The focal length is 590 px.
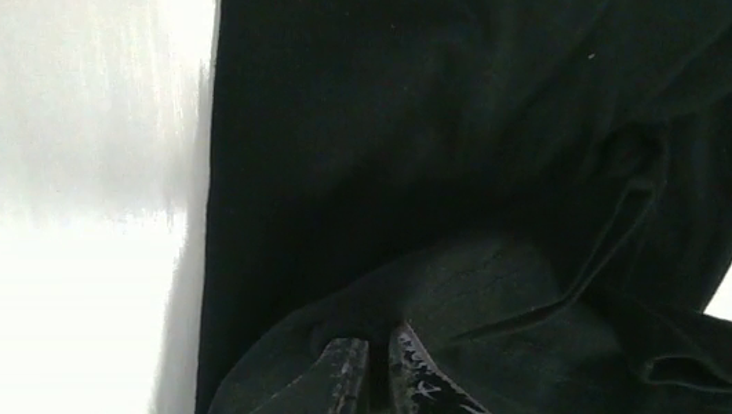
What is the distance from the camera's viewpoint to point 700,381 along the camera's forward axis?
21.5 centimetres

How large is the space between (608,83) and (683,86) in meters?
0.036

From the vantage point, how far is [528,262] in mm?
199

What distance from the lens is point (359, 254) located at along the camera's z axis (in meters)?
0.185

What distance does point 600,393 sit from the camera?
0.225 meters

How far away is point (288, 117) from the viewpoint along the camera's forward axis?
0.525 feet

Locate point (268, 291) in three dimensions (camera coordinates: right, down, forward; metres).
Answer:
(-0.029, 0.026, 0.178)

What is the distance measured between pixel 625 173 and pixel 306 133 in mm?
123

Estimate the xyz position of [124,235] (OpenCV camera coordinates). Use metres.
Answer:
(-0.064, 0.008, 0.160)

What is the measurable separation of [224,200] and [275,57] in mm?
40

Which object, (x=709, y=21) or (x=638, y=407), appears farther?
(x=638, y=407)

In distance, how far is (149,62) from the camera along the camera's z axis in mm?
146

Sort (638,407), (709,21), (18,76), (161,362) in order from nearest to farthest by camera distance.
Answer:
(18,76), (161,362), (709,21), (638,407)

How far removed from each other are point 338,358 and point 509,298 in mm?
100

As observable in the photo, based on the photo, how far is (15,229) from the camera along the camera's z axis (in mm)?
148

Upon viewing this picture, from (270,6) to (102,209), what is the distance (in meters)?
0.067

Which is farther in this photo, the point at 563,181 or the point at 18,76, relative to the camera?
the point at 563,181

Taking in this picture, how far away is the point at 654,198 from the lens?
0.722 ft

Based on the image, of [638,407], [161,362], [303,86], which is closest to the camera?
[303,86]

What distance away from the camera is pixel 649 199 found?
217 mm

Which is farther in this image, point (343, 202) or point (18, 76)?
point (343, 202)

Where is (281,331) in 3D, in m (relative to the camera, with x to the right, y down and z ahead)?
(-0.025, 0.038, 0.176)

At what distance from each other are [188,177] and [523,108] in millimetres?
105
